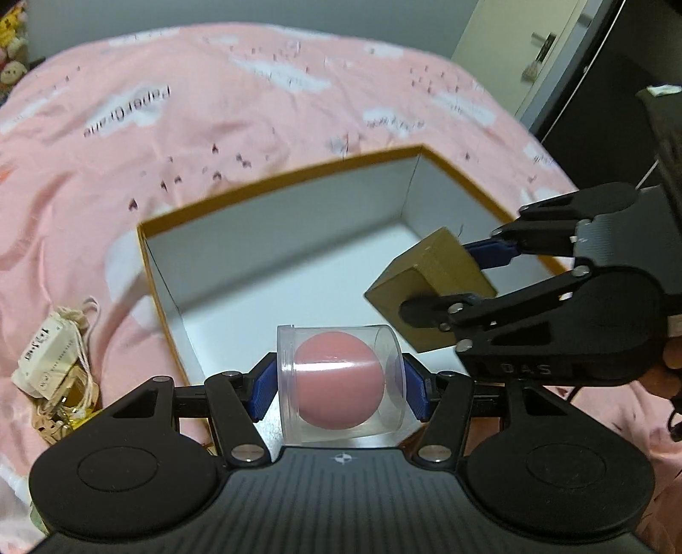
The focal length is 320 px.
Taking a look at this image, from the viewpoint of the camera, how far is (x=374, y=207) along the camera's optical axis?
0.356 m

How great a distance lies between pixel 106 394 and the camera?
7.53 inches

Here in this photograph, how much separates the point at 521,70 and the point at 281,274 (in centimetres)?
225.8

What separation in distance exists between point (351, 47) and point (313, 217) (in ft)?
3.166

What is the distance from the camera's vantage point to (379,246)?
0.369 m

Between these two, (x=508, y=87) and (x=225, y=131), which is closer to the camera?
(x=225, y=131)

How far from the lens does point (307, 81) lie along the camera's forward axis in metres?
0.612

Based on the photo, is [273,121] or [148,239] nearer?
[148,239]

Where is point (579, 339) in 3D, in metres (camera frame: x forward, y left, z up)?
(0.081, -0.077, -0.018)

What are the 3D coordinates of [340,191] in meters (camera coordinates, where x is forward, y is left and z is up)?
(0.304, 0.003, 0.092)

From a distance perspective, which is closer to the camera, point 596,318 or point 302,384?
point 596,318

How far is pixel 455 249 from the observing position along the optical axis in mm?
177

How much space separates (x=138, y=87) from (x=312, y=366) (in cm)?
56.6

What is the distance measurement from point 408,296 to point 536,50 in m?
2.299

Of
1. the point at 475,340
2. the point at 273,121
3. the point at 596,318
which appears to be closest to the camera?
the point at 596,318

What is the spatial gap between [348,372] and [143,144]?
1.514ft

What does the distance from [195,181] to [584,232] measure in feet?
1.193

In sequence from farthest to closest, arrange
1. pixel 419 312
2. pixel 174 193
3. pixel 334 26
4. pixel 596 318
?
1. pixel 334 26
2. pixel 174 193
3. pixel 419 312
4. pixel 596 318

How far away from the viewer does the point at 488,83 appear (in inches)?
70.91

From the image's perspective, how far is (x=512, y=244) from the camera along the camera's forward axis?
0.539 feet

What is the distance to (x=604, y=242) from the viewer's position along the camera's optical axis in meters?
0.103

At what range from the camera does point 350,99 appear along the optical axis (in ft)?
2.001

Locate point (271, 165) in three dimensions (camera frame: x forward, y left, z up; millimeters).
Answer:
(342, 82, 137)
